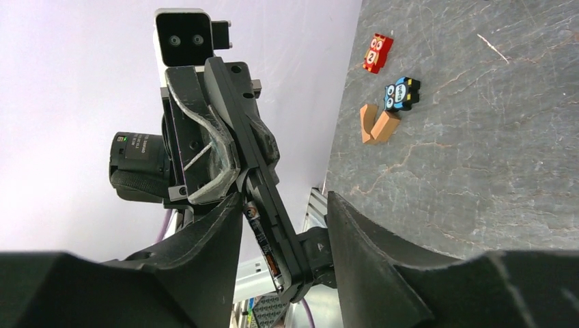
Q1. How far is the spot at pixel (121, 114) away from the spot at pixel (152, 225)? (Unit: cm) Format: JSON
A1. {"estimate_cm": 26.5}

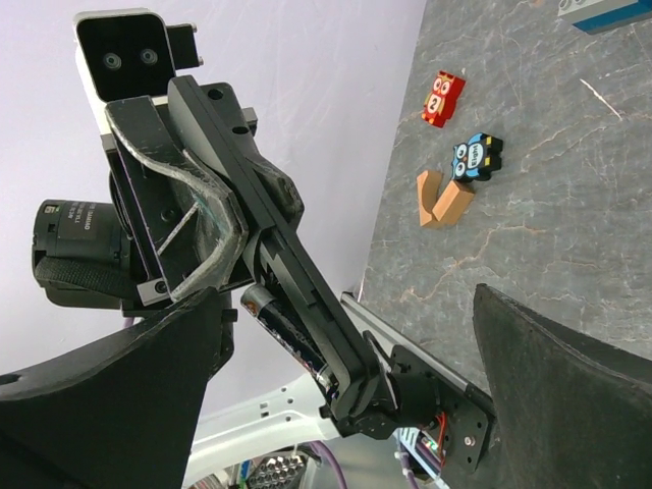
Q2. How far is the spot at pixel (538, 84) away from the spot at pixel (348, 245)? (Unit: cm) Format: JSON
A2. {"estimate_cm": 41.6}

